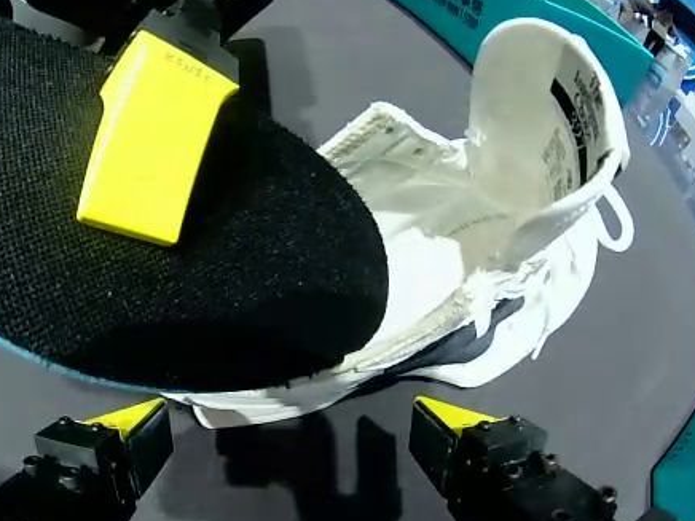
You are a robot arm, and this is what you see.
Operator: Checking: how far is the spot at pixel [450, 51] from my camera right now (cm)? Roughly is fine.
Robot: About 37 cm
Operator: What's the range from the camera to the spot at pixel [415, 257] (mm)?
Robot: About 197 mm
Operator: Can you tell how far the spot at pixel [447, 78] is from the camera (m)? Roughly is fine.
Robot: About 0.34 m
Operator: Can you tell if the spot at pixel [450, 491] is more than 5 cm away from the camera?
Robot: Yep
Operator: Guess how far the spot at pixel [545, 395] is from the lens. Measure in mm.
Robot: About 188 mm
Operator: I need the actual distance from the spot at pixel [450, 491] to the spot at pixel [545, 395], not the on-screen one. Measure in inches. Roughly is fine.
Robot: About 6 in
